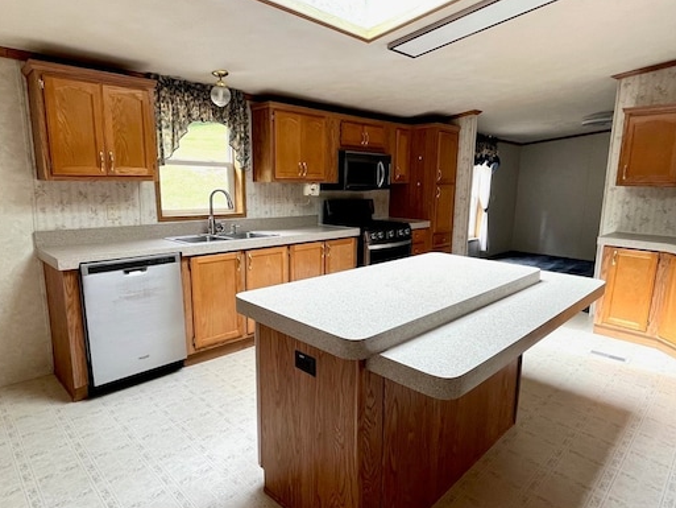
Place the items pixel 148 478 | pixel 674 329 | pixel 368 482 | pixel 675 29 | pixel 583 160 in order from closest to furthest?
pixel 368 482, pixel 148 478, pixel 675 29, pixel 674 329, pixel 583 160

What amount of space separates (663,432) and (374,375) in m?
2.05

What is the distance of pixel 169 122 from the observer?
3.20 m

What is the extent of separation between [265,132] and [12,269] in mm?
2208

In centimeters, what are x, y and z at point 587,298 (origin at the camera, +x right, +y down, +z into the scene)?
(120, 22, 187)

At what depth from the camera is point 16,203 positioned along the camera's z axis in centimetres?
266

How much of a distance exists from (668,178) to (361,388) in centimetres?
350

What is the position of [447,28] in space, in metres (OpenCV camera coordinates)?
(0.63, -1.30, 2.27)

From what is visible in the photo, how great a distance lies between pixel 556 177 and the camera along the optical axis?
24.0ft

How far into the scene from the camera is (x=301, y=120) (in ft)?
12.5

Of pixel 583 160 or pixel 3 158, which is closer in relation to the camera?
pixel 3 158

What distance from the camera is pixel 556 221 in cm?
739

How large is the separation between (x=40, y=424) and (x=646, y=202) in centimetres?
506

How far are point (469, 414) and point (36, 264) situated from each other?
3.00 metres

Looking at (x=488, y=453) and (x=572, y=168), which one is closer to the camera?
(x=488, y=453)

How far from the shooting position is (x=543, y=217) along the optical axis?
24.9 feet

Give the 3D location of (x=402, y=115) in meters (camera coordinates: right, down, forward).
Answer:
(0.81, -1.74, 4.91)

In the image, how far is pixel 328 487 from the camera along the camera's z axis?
1.45 m

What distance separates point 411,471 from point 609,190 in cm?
359

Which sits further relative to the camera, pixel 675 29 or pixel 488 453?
pixel 675 29

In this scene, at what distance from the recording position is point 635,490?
1786 mm

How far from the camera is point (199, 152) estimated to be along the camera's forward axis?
3.57m

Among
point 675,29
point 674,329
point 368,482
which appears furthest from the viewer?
point 674,329
